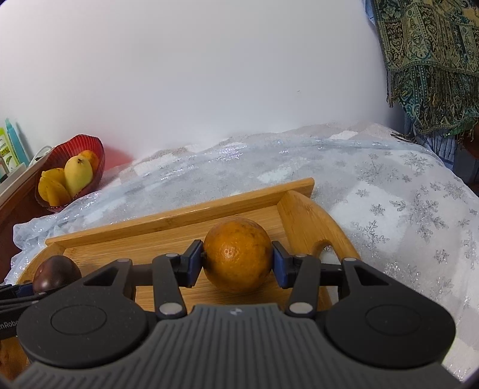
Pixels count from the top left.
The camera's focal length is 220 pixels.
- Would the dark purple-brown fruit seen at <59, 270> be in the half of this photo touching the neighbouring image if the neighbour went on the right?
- No
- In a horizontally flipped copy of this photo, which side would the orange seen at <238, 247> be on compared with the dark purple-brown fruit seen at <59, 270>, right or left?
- Left
